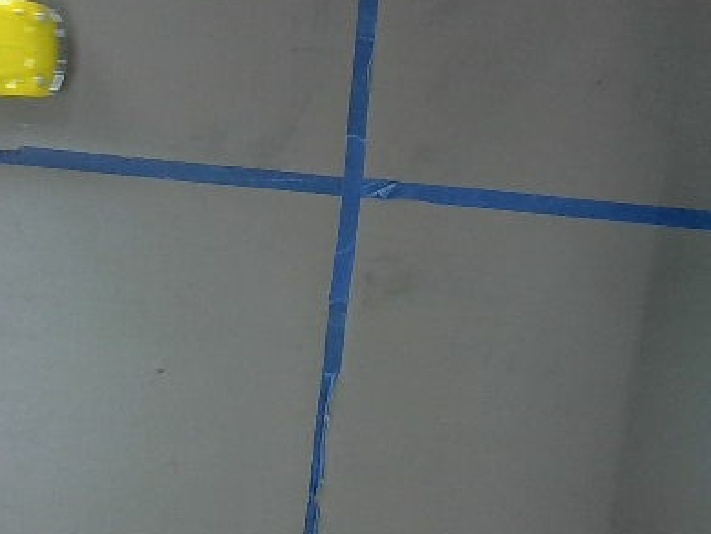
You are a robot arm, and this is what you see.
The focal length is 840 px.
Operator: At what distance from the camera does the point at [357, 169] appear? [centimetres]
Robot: 45.1
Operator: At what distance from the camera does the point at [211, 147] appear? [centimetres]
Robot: 44.6
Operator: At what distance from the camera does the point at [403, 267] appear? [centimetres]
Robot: 45.9
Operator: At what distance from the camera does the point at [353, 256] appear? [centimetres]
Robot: 45.7
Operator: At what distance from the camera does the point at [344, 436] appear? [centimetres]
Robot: 46.8
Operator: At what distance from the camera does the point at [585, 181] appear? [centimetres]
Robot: 45.8
